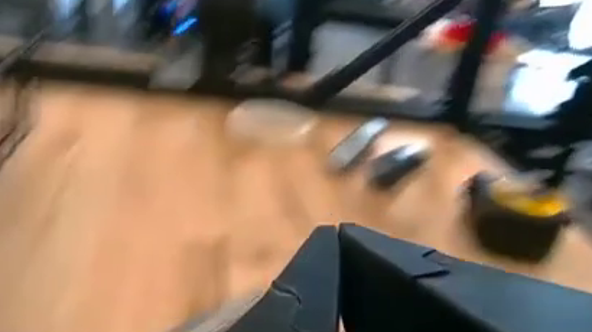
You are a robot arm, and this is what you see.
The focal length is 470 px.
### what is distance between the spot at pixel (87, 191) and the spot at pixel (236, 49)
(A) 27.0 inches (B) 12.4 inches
B

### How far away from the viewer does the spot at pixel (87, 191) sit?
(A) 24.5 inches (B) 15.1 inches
B

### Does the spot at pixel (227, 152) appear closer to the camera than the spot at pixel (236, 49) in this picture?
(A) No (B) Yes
B

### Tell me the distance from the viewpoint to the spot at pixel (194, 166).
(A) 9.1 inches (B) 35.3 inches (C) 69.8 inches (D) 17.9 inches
D

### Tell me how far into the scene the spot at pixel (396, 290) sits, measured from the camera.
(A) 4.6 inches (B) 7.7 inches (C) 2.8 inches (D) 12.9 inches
C

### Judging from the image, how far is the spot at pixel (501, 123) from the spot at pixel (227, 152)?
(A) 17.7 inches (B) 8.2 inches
A

